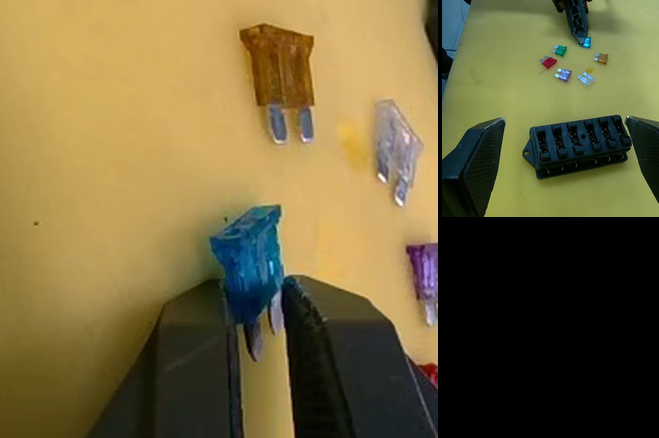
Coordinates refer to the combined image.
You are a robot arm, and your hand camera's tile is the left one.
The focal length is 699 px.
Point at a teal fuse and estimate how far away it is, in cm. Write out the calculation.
Position in the image: (247, 261)
Edge pixels: (245, 214), (252, 359)
Size in the image = √((252 - 245)² + (359 - 214)²) = 145 px
True size ≈ 2.1 cm
Distance = focal length × true size / size in the image = 699 × 2.1 / 145 = 10.1 cm
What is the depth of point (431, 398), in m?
0.072
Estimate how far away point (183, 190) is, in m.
0.097
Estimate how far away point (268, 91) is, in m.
0.115
